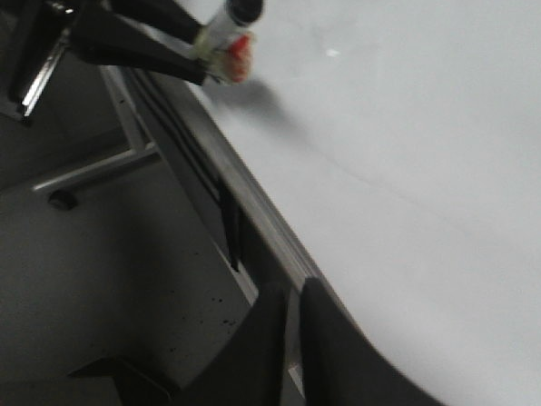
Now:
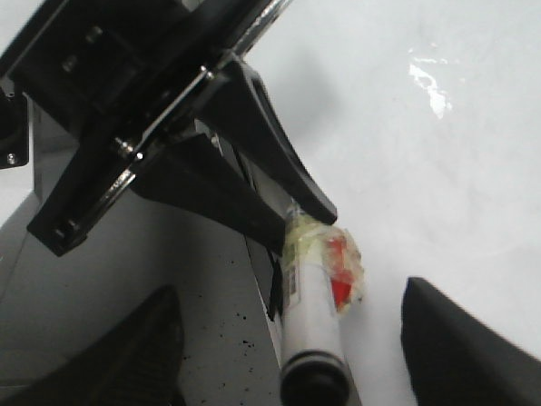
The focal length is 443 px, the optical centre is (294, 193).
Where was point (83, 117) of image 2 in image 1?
moved
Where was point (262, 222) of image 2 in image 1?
moved
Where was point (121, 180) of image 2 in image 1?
moved
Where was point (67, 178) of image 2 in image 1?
moved
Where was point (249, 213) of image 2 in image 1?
moved
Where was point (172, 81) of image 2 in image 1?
out of view
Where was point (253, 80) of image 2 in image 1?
moved
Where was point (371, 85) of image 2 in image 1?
out of view
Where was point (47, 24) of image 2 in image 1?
moved
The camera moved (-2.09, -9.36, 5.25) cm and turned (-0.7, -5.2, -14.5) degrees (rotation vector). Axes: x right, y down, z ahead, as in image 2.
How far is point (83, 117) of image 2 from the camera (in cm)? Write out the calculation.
Same point in image 1: it moved, so can't triangulate
Estimated depth ≈ 15.4 cm
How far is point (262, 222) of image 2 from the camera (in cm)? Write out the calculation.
Same point in image 1: it moved, so can't triangulate
Estimated depth ≈ 17.5 cm
